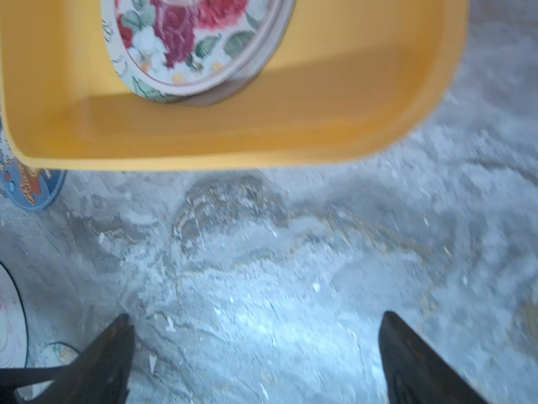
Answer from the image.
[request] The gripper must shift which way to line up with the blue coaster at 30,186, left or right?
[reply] left
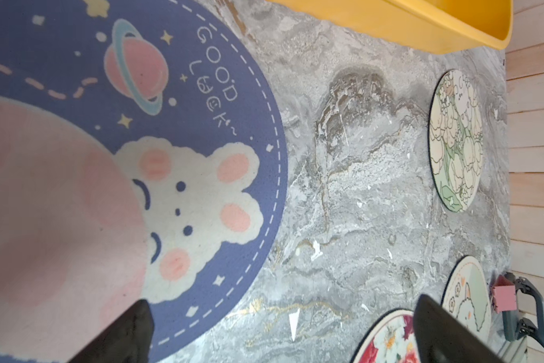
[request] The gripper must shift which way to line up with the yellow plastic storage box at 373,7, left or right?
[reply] right
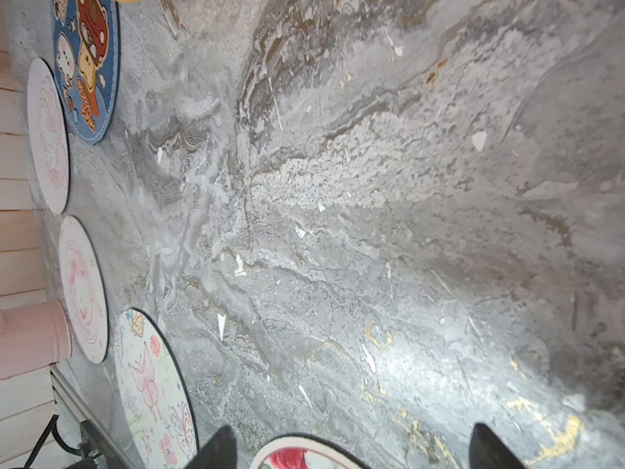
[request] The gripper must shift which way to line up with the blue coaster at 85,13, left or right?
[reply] left
